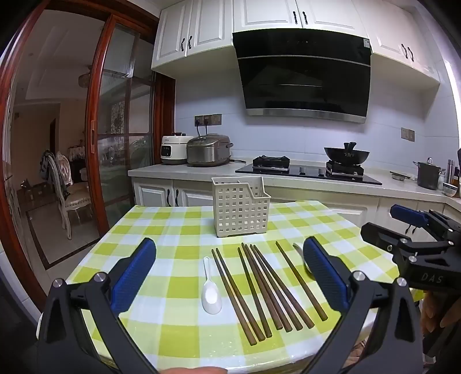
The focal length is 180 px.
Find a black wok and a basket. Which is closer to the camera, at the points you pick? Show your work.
Black wok: pixel (346, 156), depth ≈ 80.9 cm
Basket: pixel (241, 199), depth ≈ 44.7 cm
Depths: 44.7 < 80.9
Closer to the camera: basket
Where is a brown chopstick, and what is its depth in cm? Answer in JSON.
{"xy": [252, 340], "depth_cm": 17.6}
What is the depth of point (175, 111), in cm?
155.0
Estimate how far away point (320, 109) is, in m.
1.031
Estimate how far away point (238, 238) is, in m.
0.460
